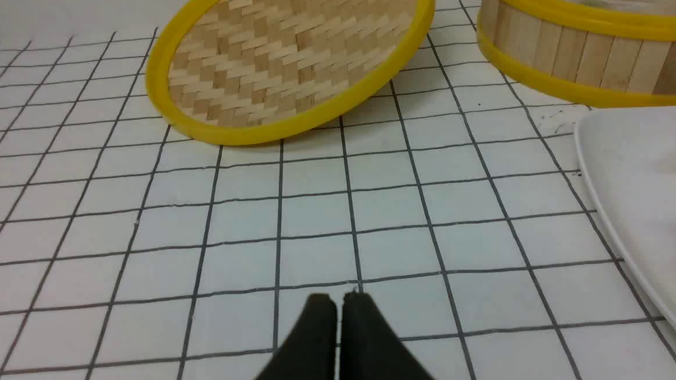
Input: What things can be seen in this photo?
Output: A flat woven item with a yellow rim, part of a yellow-banded basket, part of a white dish and a dark gripper are in view, over a white surface with black grid lines.
Input: Which of point x=122, y=22 and point x=302, y=269 is at the greater distance from the camera?
Output: Point x=122, y=22.
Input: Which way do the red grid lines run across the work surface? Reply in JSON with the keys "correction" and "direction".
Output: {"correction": "the grid lines are black, not red", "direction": "both ways, crossing to form a grid"}
Input: Is it the case that point x=68, y=161 is closer to the camera than the gridded bench @ x=313, y=229? Answer yes or no.
Output: No.
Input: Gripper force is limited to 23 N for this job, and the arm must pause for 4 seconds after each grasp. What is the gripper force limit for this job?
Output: The gripper force is limited to 23 N.
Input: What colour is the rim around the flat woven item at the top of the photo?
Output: Yellow.
Input: i need the depth for point x=238, y=225
Output: 338mm.
